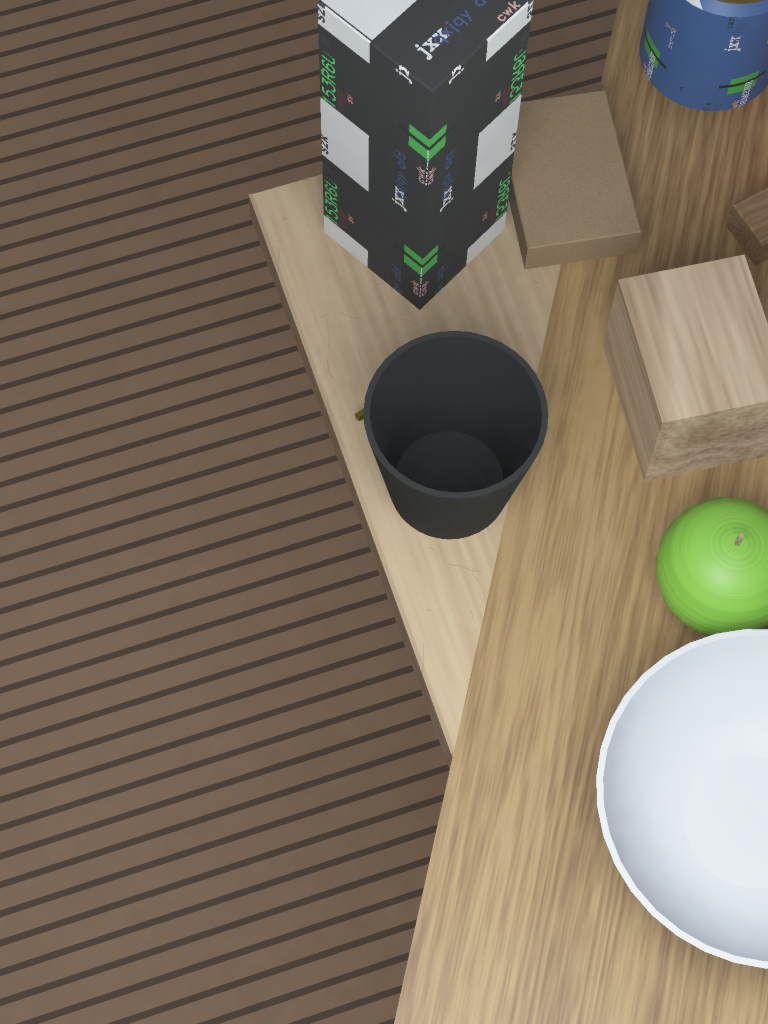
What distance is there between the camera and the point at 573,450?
1.068 m

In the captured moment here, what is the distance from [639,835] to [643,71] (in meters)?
0.433

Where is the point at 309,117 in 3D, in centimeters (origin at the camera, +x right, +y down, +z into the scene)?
(-7.2, -38.0, 202.7)

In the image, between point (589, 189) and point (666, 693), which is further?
point (589, 189)

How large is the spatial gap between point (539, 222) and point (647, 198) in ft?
0.232

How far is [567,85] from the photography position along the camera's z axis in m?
2.044

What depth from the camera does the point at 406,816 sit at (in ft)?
5.788

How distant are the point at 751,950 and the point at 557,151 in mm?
428

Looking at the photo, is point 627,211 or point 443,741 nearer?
point 443,741

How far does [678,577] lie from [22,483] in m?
1.001

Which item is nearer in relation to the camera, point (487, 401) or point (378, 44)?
point (378, 44)

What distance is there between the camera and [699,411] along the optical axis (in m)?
0.999

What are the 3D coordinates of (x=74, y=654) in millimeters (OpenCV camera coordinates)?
(-267, 123, 1816)

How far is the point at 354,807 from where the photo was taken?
1.767 meters

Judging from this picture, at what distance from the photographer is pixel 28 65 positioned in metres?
2.046

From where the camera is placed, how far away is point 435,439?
41.94 inches

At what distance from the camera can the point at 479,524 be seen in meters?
1.031
